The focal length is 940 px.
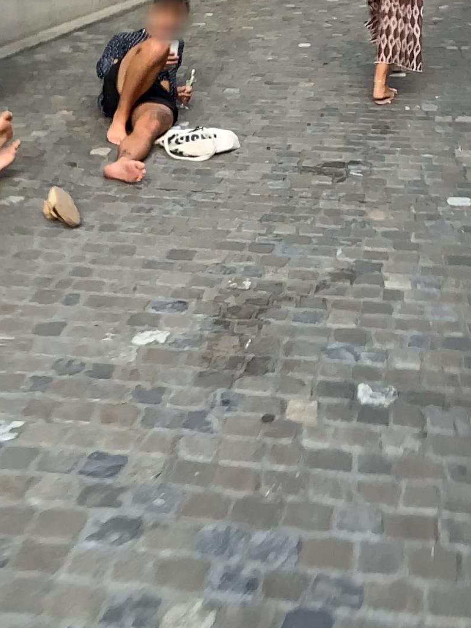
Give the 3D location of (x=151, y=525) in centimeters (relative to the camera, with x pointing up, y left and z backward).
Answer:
(-42, 17, -195)

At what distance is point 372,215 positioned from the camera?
3.49m

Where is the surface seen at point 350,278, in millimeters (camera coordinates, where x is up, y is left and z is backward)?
(117, -368, -3020)

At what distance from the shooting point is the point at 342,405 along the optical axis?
236cm

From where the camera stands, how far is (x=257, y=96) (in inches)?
188

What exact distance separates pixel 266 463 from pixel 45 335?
2.74ft

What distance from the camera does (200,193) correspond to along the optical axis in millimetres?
3731

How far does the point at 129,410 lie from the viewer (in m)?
2.33

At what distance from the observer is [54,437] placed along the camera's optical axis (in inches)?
87.6

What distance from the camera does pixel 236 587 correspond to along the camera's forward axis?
5.92 ft

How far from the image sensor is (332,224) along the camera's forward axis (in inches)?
135

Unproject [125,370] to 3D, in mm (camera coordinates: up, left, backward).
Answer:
(-147, 290, -2493)

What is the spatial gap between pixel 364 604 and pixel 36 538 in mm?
647

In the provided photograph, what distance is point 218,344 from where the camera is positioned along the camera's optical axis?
263 centimetres
